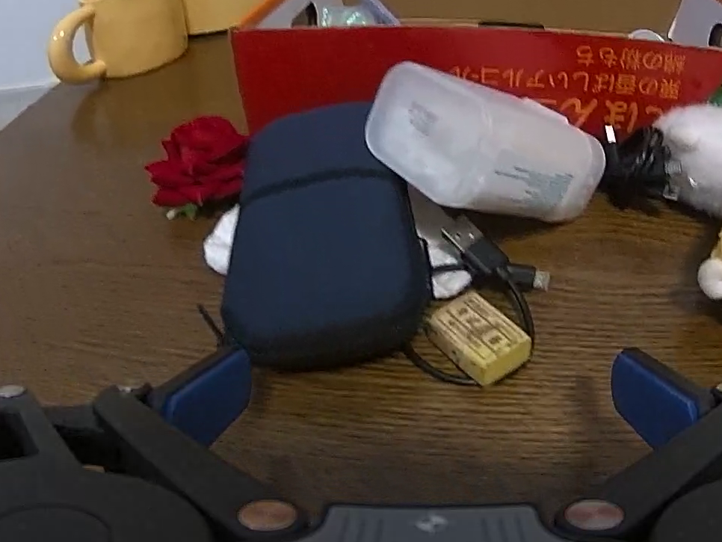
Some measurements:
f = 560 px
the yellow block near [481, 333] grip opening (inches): 1
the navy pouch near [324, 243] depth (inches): 8
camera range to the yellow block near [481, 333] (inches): 7
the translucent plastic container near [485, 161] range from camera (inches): 8
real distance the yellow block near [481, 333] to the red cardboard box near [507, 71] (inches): 6
